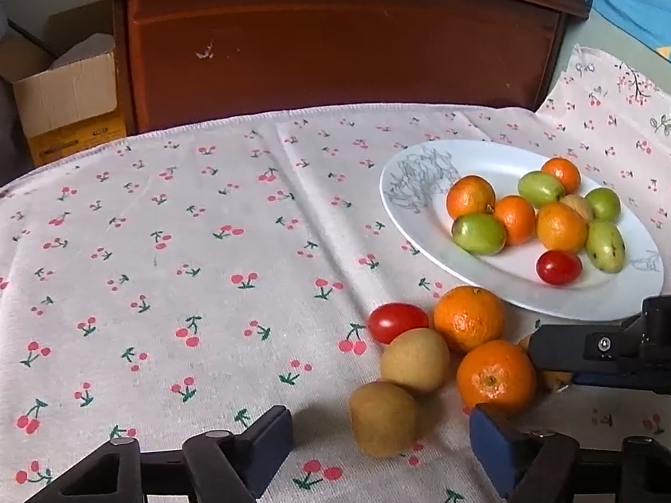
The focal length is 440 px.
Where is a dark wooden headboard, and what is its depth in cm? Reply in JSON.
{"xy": [336, 38], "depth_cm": 32.9}
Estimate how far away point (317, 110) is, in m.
0.368
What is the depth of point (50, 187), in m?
0.259
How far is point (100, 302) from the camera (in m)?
0.194
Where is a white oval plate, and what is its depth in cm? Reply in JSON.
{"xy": [611, 295], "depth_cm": 23.7}
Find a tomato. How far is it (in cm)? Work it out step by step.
Pixel: (397, 320)
Edges: (368, 331), (421, 309)
Apparent size = √((421 - 368)² + (331 - 309)²) = 57 px
Real size ≈ 2.6 cm
Distance = focal length × real size / apparent size = 440 × 2.6 / 57 = 20.1 cm
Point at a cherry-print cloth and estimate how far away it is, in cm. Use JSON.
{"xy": [178, 267], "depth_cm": 22.0}
